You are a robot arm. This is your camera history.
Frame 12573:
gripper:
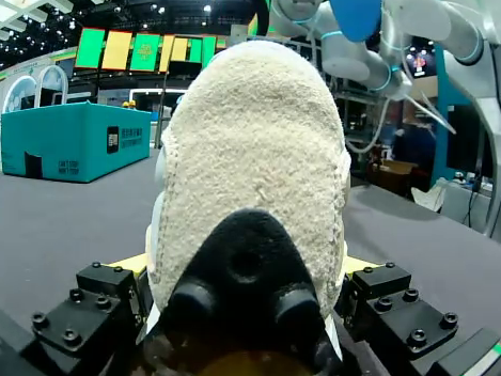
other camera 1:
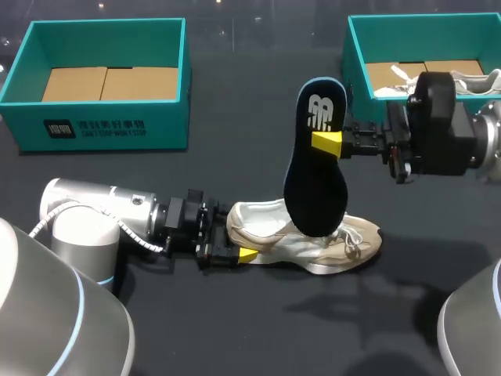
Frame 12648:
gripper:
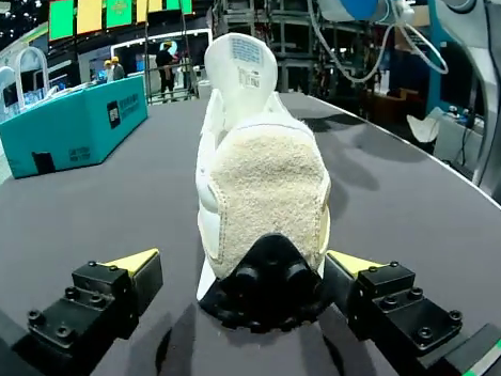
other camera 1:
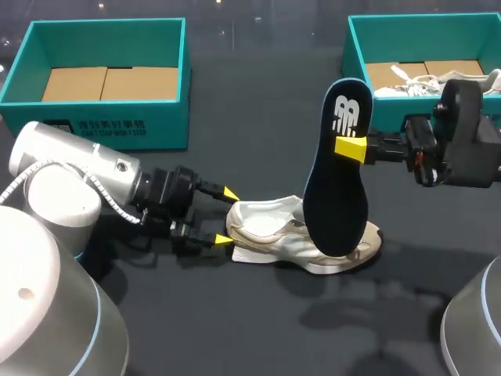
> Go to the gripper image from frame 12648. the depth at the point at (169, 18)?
6 feet
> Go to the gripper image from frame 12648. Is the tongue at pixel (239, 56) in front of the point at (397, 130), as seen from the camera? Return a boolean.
true
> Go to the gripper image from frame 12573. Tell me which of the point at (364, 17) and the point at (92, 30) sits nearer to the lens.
the point at (364, 17)
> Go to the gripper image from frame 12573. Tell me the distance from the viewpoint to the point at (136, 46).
14 feet
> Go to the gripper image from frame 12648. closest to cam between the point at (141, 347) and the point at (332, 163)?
the point at (141, 347)
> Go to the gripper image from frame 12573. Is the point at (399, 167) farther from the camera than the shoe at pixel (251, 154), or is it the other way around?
the point at (399, 167)
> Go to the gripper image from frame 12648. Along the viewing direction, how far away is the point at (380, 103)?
9 feet
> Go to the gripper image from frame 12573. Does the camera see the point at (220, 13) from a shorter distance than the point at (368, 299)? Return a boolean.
false
